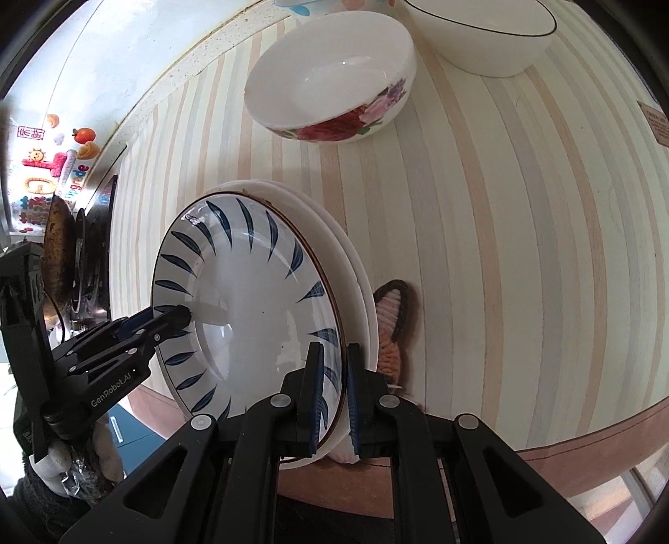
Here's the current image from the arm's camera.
- If I drew a straight line from the rose-patterned bowl at pixel (x=330, y=79) to the spot at pixel (x=136, y=247), how long would it be?
- 29.9 cm
- Quick one: depth of the rose-patterned bowl at pixel (x=330, y=79)?
- About 15.1 cm.
- Check whether the distance from the camera to the knitted coaster at pixel (x=393, y=327) is below 30 cm. Return a boolean.
- true
- Guess how far the spot at pixel (x=356, y=430) is from the lens.
- Roughly 6.9 cm from the viewpoint.
